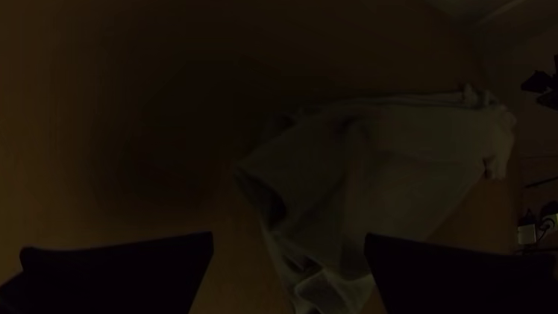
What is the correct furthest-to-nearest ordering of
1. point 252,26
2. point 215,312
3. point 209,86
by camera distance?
point 252,26, point 209,86, point 215,312

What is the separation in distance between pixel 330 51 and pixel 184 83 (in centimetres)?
15.1

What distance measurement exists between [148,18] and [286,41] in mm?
125

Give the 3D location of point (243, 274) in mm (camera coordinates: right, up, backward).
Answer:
(-22, -72, -147)

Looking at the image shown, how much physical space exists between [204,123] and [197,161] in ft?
0.09

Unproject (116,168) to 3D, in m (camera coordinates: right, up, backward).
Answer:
(-0.098, -0.006, -0.133)

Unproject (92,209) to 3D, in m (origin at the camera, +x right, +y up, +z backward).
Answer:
(-0.109, -0.029, -0.119)

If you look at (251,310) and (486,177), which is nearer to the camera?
(251,310)

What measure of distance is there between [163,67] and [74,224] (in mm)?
121

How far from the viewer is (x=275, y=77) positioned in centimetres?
20.3

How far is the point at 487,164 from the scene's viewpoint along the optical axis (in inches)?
13.52

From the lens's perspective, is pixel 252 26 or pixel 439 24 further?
pixel 439 24

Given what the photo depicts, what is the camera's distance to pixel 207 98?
0.565ft

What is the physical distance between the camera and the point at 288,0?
245 millimetres

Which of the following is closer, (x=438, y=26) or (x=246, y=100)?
(x=246, y=100)

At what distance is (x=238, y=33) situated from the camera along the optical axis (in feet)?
0.66

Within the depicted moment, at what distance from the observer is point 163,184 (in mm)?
144

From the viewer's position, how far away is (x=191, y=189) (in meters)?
0.15

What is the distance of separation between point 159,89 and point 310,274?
0.493ft

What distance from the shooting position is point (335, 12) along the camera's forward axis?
0.28 metres

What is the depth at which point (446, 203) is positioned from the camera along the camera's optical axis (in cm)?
26.2

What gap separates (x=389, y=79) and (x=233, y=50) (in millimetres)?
190

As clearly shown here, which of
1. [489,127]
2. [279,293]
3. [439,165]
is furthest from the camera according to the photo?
[489,127]
